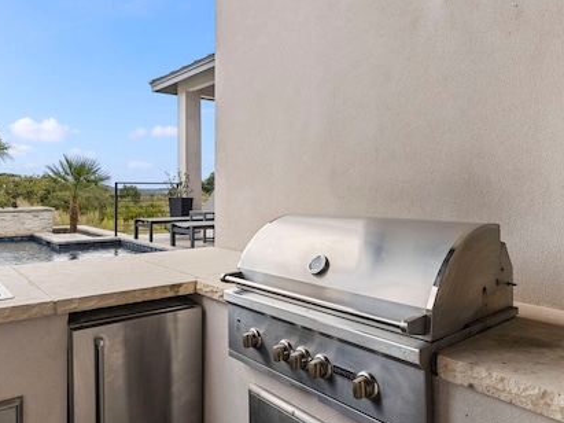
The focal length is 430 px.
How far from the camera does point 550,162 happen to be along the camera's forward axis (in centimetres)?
144

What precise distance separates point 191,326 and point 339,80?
1.31m

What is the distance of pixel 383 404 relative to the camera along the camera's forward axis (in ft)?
3.64

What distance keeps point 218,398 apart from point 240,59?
6.19 feet

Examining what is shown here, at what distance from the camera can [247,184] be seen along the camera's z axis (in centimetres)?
261

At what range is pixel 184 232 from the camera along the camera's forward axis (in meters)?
5.54

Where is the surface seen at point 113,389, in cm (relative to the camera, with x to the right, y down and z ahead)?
(-66, 69, 167)

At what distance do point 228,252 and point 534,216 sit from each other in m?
1.73

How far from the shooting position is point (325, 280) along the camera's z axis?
1291mm

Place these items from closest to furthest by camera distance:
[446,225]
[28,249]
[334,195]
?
[446,225]
[334,195]
[28,249]

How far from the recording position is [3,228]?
6.98m

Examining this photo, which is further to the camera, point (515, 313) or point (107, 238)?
point (107, 238)

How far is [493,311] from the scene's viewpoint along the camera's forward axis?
126cm

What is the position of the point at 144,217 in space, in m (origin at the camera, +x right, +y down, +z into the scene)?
(-2.12, 0.09, 6.51)

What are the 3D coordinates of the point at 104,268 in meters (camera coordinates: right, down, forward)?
(-0.89, 0.28, 2.12)

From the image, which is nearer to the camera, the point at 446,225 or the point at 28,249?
the point at 446,225

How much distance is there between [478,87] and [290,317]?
3.48 ft

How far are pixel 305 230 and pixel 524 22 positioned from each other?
1008 mm

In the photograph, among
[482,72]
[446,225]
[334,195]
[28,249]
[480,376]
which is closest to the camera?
[480,376]

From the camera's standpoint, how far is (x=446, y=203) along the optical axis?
169 centimetres

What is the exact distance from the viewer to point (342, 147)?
2.04 meters

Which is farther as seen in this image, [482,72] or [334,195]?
[334,195]

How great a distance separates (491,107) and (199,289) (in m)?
1.33
